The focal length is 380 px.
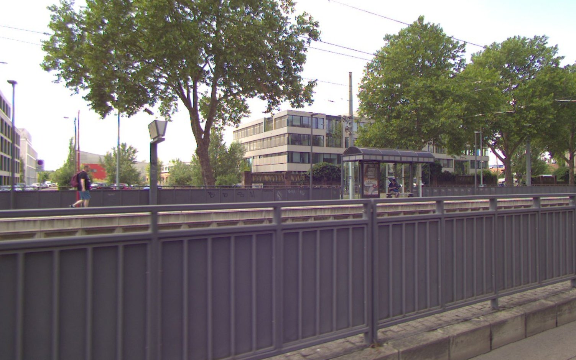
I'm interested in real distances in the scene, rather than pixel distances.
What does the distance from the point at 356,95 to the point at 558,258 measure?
117ft

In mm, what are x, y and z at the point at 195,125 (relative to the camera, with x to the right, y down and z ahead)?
(-6424, -3589, 26065)

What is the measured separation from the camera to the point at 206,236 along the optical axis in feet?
39.5

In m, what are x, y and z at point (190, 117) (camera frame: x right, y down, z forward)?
(-7.18, -4.48, 27.89)

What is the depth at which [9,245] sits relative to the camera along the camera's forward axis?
31.5 ft

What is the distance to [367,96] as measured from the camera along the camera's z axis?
35484 millimetres

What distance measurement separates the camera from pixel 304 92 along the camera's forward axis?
94.3 ft

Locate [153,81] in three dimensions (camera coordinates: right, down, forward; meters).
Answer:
(-7.95, -5.60, 22.30)

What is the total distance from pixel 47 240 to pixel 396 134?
1160 inches

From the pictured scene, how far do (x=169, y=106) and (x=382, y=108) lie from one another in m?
19.4

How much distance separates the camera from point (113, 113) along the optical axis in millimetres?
25919

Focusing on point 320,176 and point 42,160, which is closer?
point 42,160

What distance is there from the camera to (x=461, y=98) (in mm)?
32473

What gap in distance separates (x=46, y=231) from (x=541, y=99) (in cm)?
4455

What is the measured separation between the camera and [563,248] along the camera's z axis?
3944 millimetres

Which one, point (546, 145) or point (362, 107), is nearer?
point (362, 107)

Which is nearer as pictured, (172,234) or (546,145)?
(172,234)

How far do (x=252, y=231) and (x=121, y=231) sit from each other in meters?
4.08

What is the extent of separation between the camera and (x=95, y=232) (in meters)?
11.3

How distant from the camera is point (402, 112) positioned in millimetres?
34132

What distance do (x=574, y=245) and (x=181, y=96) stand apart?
27.4m

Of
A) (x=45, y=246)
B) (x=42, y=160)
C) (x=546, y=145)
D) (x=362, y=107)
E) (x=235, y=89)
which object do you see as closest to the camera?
(x=45, y=246)

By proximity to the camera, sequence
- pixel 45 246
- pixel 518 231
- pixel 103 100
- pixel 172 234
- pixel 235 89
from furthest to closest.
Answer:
pixel 235 89 → pixel 103 100 → pixel 172 234 → pixel 45 246 → pixel 518 231
